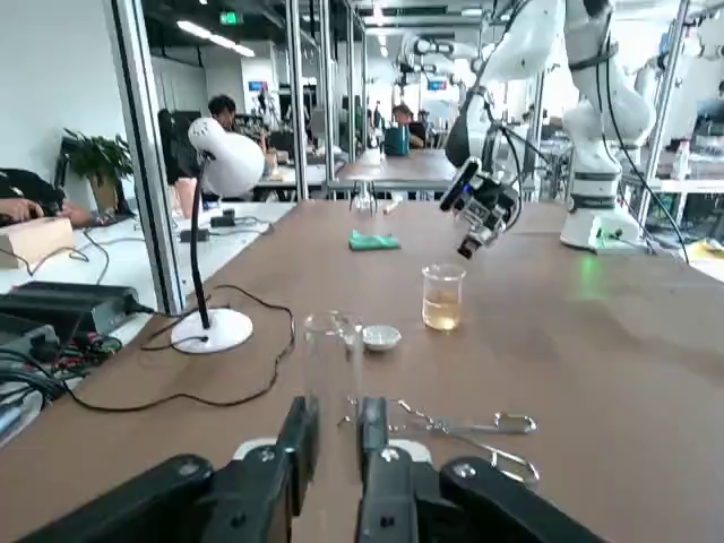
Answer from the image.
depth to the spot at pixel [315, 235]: 55 inches.
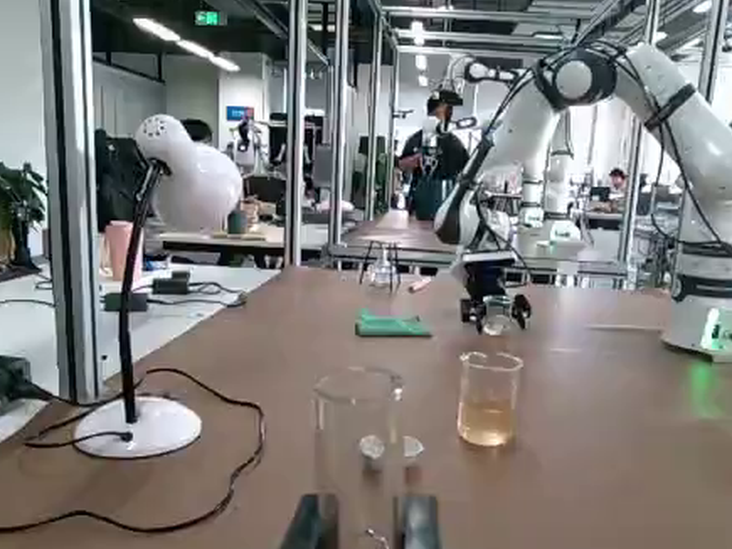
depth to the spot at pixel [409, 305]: 61 inches.
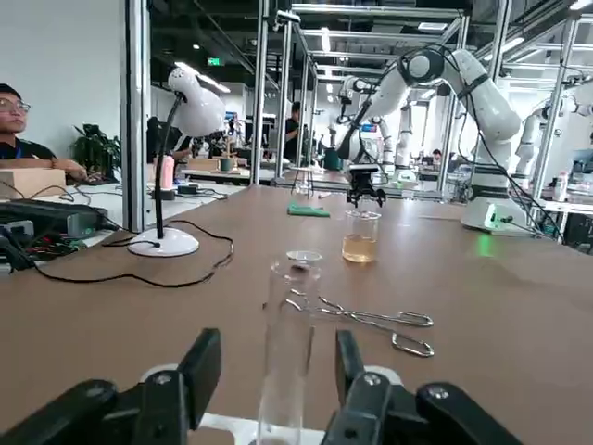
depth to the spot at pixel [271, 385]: 7 inches.
